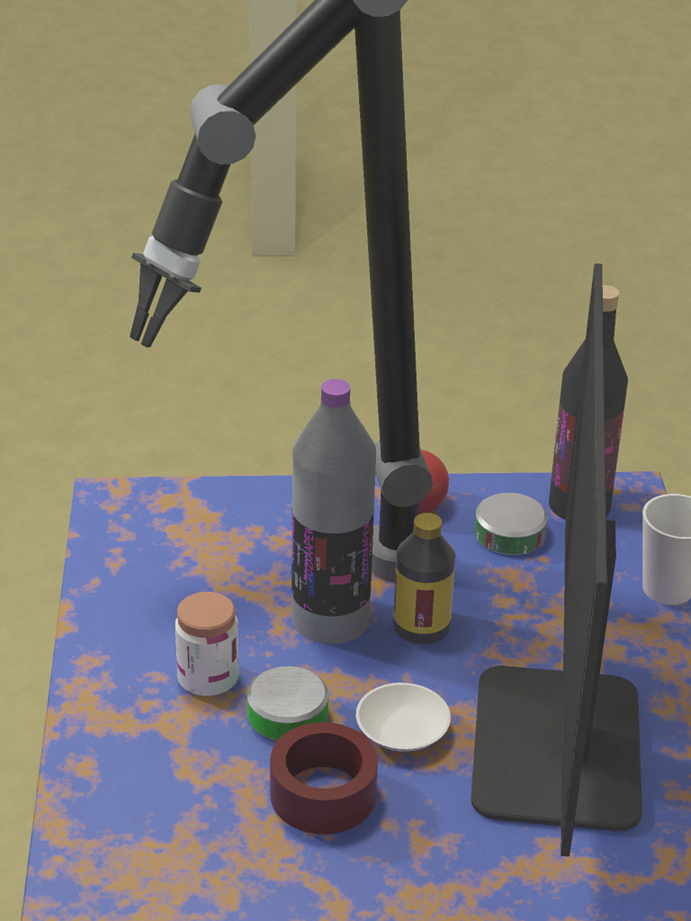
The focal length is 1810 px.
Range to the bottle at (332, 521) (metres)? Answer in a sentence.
That's 1.90 meters.
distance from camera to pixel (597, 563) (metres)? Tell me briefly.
Roughly 1.44 meters.
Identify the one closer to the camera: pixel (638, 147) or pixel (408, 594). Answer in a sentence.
It's pixel (408, 594).
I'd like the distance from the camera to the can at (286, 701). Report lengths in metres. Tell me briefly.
Depth: 1.88 meters.
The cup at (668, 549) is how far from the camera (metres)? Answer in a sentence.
I'd say 2.01 meters.
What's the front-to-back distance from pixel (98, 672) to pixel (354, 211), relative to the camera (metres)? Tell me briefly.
Around 2.84 meters deeper.
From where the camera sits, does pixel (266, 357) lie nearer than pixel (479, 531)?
no
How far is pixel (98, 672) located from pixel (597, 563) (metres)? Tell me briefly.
Best guess: 0.71 meters.
